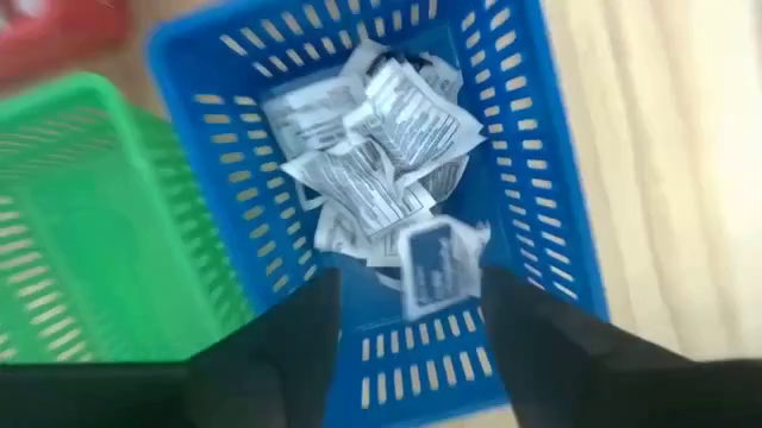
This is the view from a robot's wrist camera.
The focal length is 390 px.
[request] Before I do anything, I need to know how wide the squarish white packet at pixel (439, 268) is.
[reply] 3.4 cm
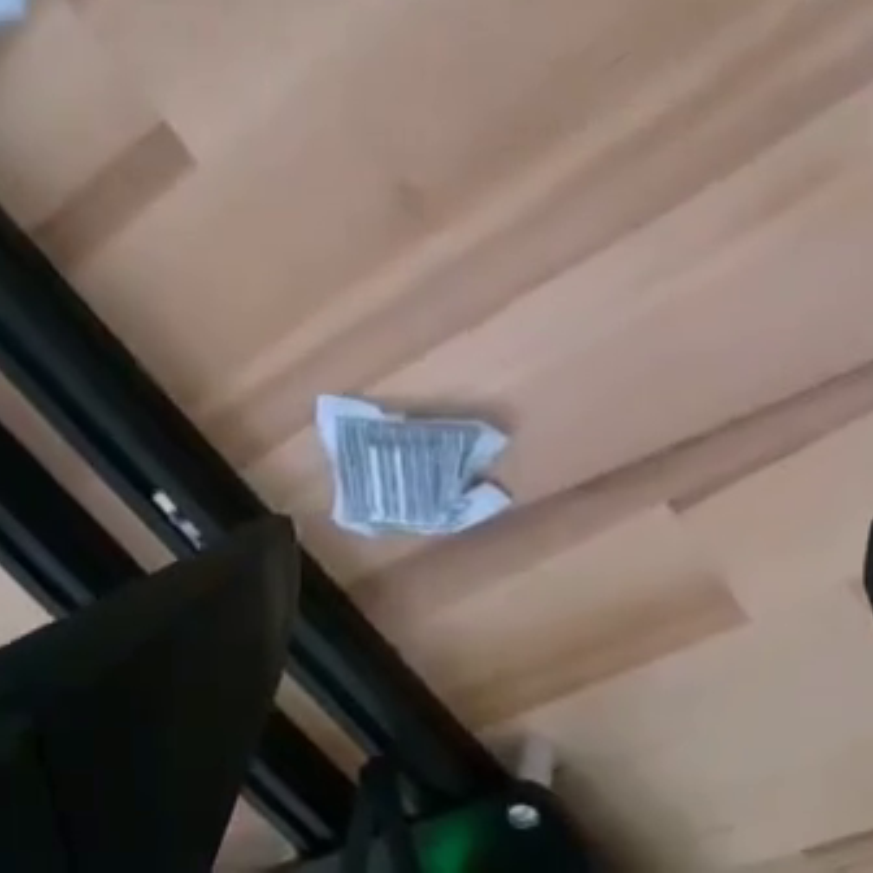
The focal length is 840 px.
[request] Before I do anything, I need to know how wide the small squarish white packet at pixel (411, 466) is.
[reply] 4.5 cm
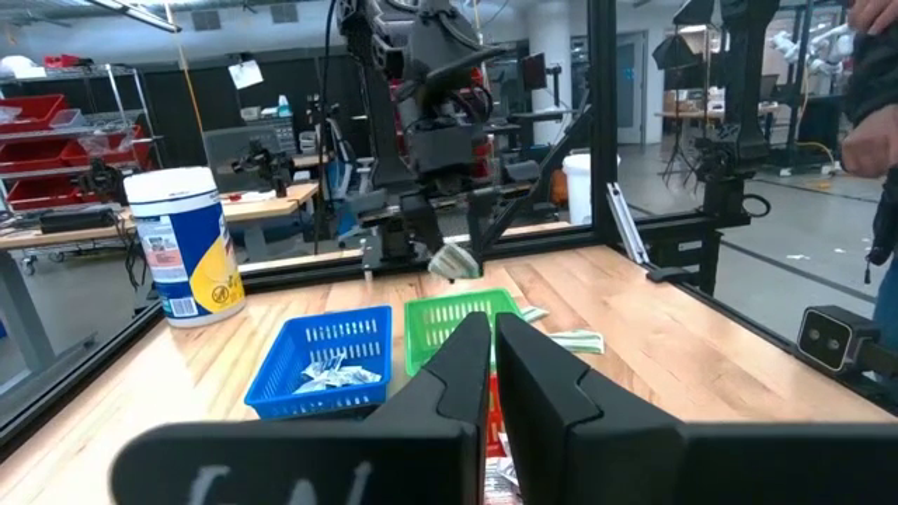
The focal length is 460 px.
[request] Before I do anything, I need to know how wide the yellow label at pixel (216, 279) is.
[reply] 6.0 cm
